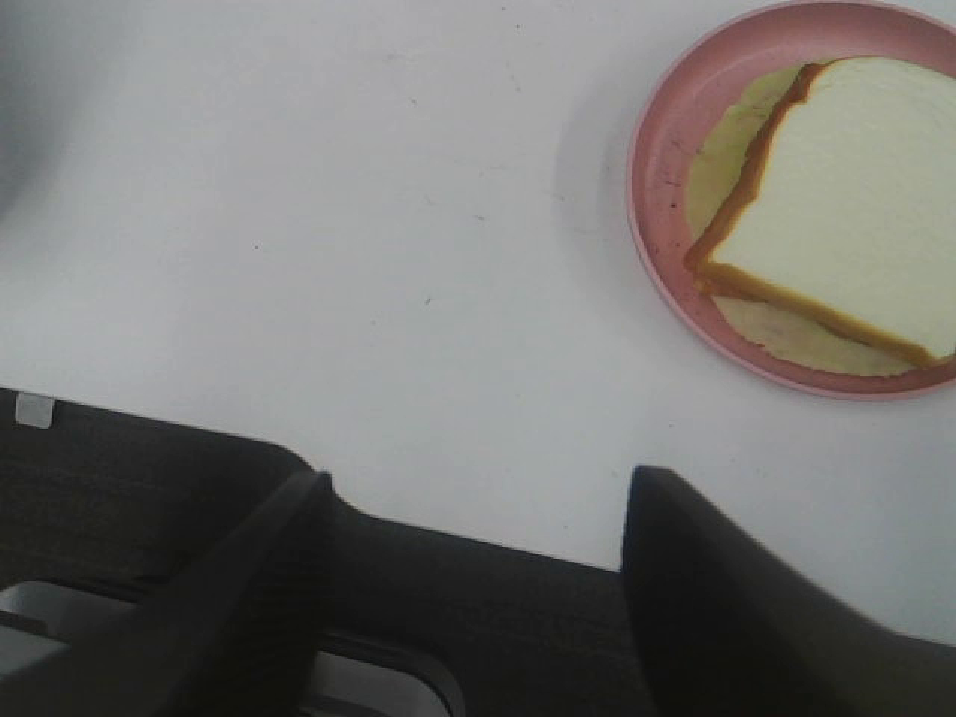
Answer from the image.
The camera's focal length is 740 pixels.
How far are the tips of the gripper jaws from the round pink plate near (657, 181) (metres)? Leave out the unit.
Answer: 0.312
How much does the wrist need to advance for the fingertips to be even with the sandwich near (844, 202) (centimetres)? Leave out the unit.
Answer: 23.2
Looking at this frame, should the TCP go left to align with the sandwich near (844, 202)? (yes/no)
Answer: no
